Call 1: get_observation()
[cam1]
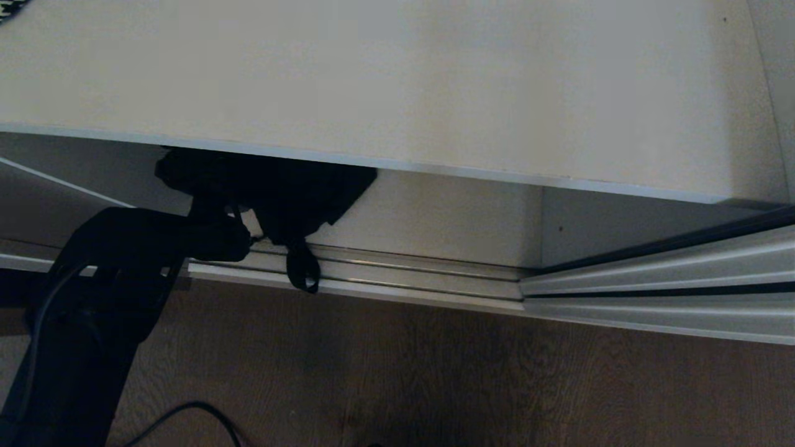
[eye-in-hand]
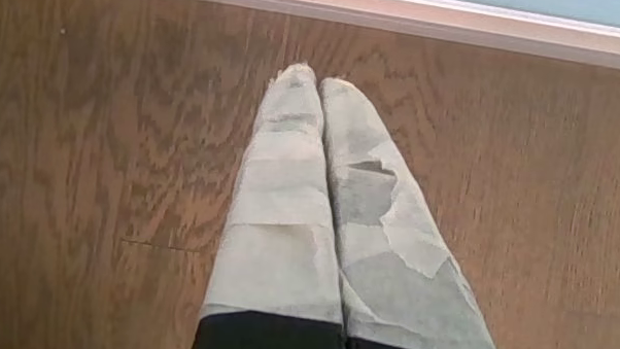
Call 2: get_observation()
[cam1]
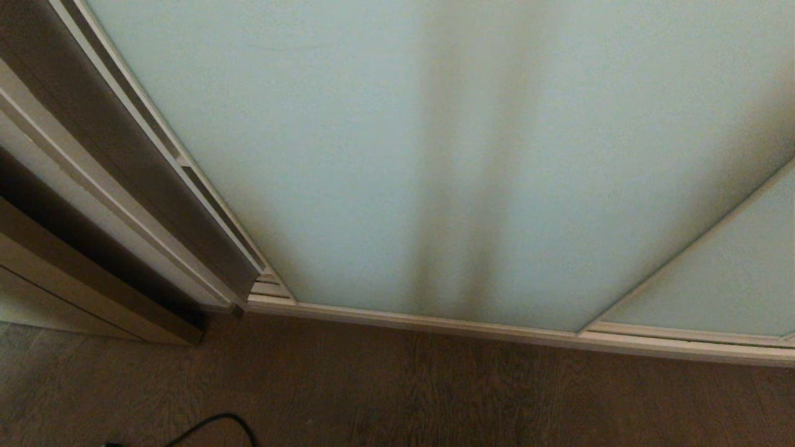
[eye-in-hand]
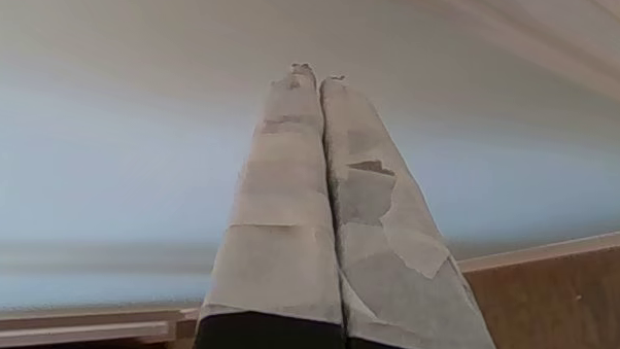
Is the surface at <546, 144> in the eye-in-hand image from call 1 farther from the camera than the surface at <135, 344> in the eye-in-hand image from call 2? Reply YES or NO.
NO
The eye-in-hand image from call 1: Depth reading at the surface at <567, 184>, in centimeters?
64.0
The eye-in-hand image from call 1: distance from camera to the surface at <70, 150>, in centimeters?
59.2
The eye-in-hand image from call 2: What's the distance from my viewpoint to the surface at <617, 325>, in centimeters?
84.0
